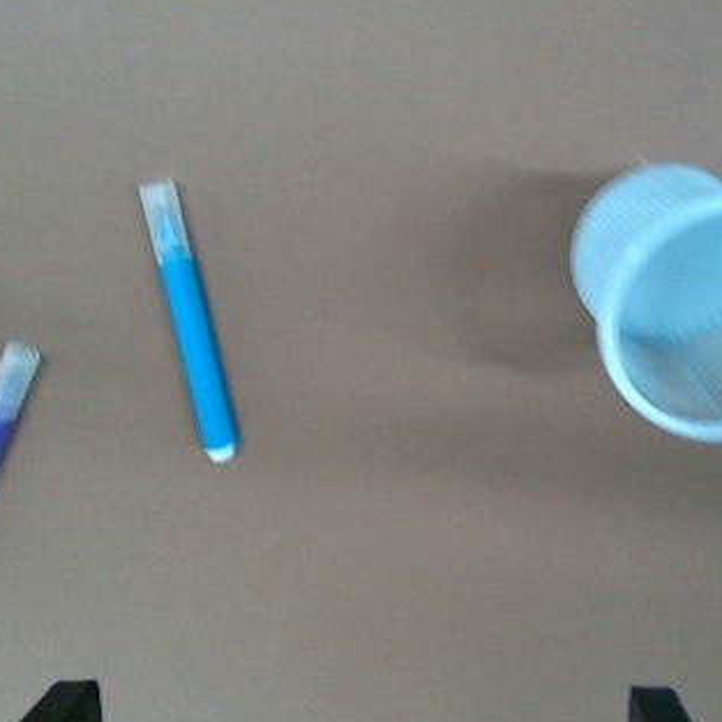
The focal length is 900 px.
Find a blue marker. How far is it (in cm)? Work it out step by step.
Location: (190, 347)
Edges: (157, 183), (225, 461)
Apparent size = sqrt((225 - 157)^2 + (461 - 183)^2) = 286 px
Real size ≈ 13.4 cm
Distance = focal length * real size / apparent size = 900 * 13.4 / 286 = 42.2 cm
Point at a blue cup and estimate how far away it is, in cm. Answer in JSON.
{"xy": [718, 298], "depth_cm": 40.4}
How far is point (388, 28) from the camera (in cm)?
36.8
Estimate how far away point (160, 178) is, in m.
0.393
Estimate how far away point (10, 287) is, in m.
0.411
